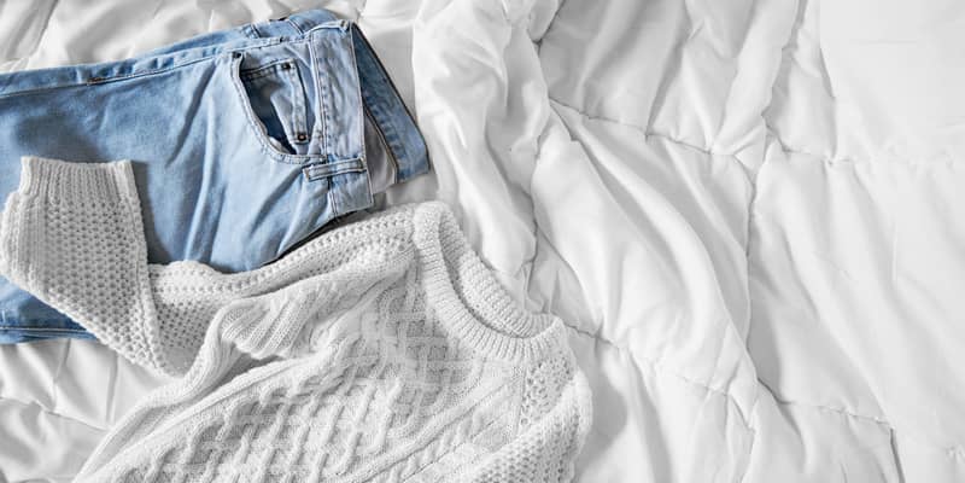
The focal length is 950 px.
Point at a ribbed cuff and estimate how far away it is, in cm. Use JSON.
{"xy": [77, 181], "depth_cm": 97.5}
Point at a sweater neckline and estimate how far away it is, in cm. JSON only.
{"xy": [477, 294], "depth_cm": 97.3}
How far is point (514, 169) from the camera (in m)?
1.012
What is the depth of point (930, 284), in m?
0.958
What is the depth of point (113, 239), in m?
0.965
